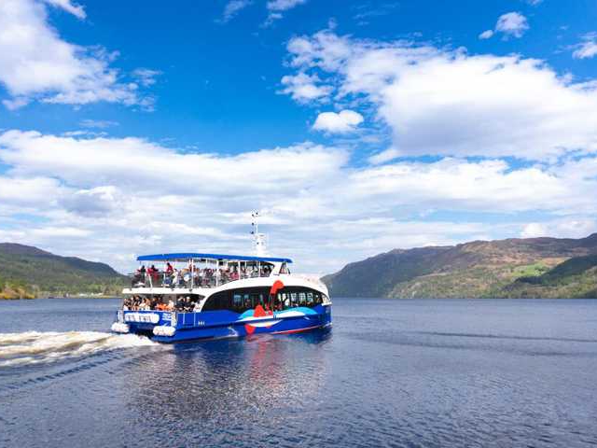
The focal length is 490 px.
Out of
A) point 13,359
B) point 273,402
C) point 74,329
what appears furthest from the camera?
point 74,329

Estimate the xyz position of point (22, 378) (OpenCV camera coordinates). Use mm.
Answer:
(-16147, 9077, 27612)

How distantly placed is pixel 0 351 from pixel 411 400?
29.6 m

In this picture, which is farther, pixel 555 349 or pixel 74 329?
pixel 74 329

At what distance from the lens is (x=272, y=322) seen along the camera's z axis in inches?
2104

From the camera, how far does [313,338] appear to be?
54.0 metres

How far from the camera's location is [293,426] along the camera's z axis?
22.2 metres

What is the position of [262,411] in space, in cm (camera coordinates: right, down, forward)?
(-182, 938, 2421)

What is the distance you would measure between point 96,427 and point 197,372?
11.9 m

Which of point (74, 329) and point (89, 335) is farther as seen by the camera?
point (74, 329)

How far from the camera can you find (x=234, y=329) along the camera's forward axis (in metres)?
48.7

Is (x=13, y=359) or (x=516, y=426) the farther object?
(x=13, y=359)

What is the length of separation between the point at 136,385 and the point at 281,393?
335 inches

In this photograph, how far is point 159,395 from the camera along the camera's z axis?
2628 centimetres

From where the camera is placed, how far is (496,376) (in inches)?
1367

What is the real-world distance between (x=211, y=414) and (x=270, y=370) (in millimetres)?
11661

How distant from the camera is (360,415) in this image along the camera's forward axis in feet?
79.2

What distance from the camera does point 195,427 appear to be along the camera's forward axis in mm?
21261

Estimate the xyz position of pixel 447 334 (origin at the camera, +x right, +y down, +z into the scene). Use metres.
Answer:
(19.76, 14.84, 65.93)

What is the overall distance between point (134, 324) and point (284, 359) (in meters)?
15.5

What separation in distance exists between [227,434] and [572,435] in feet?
49.9

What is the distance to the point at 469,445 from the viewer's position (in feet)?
66.9

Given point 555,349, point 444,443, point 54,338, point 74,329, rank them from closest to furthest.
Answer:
point 444,443 → point 54,338 → point 555,349 → point 74,329
